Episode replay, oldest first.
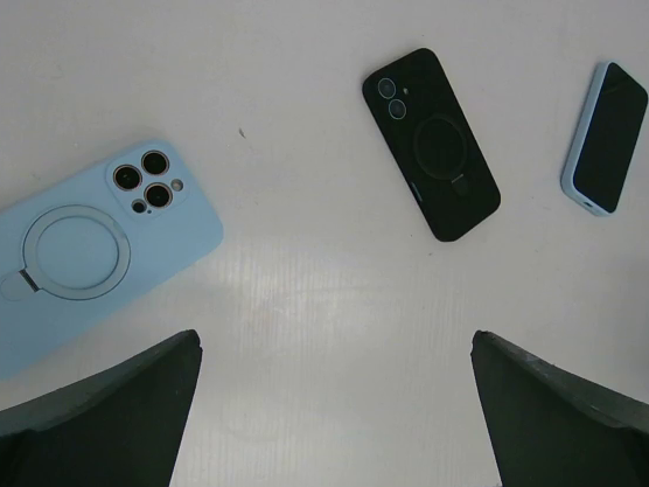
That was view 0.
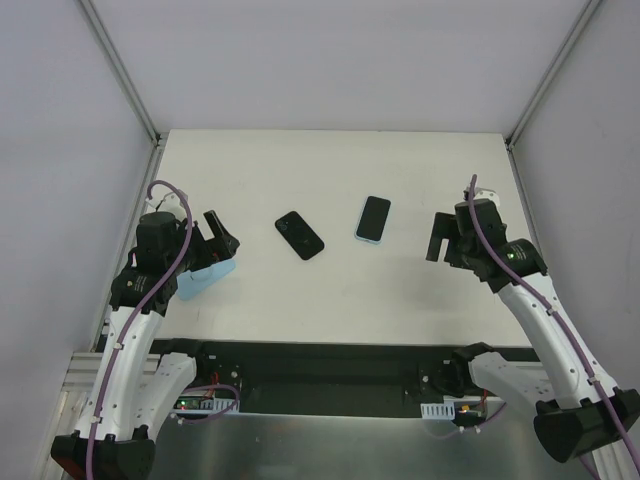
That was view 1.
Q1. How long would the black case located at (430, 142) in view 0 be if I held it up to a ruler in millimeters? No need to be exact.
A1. 146 millimeters

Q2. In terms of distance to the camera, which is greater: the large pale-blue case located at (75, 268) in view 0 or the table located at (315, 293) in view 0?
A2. the table

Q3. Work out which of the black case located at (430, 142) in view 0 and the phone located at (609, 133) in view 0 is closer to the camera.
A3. the black case

